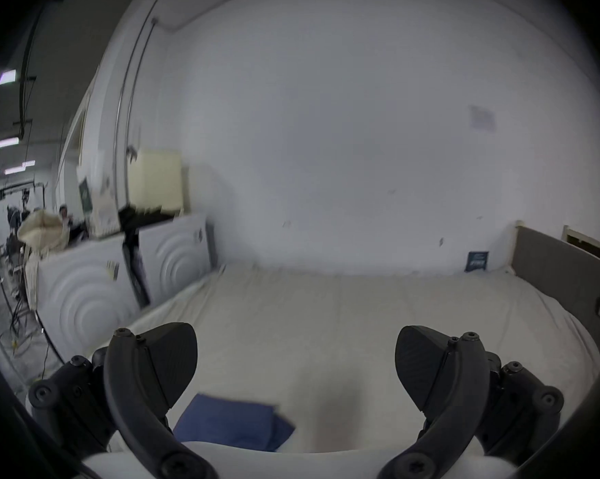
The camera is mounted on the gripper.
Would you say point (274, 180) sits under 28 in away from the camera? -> nope
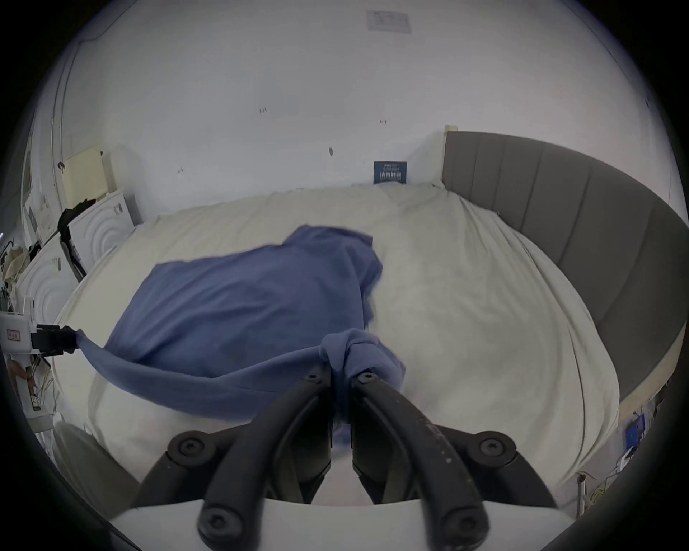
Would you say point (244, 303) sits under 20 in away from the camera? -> yep
